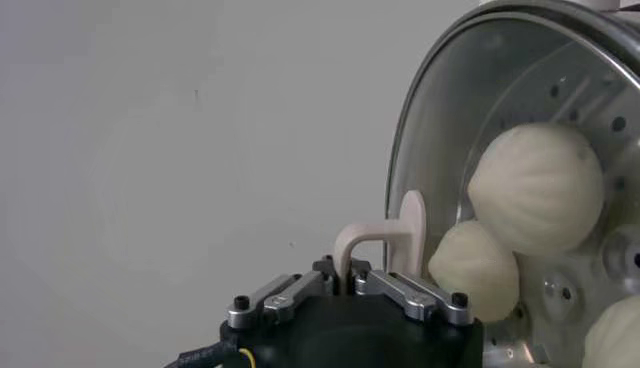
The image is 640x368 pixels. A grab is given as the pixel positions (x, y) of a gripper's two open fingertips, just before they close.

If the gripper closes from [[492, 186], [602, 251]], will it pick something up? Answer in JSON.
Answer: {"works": true}

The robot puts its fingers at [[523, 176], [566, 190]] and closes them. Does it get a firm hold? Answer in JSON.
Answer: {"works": false, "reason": "too_narrow"}

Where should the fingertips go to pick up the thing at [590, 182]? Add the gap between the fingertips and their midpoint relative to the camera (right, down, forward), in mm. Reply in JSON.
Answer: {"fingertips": [[520, 263], [560, 116]], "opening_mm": 89, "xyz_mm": [124, 4, 185]}

